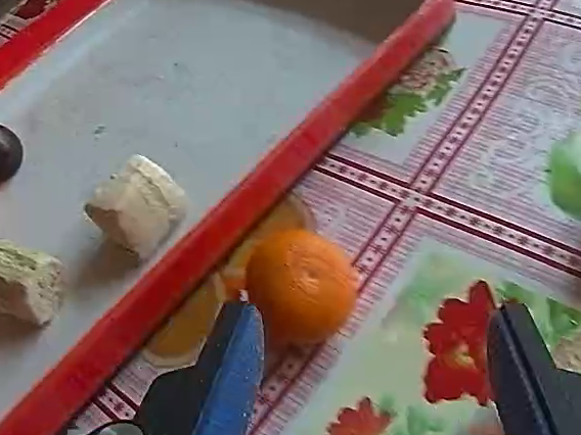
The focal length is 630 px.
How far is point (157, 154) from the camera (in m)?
0.268
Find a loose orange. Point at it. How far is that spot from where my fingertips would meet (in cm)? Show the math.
Where the fingertips would meet: at (375, 329), depth ~ 12.9 cm
Loose orange: at (304, 283), depth ~ 18.1 cm
Ahead = object depth - fingertip depth = 18.1 - 12.9 = 5.2 cm
Right of the fingertips ~ -2.0 cm
Down from the fingertips ~ 0.1 cm
Straight-line distance = sqrt(ahead**2 + right**2 + down**2) = sqrt(5.2**2 + (-2.0)**2 + 0.1**2) = 5.6 cm
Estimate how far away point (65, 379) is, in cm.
17.2
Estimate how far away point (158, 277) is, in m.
0.190
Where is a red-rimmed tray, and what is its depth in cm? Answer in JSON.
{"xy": [386, 55], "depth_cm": 24.7}
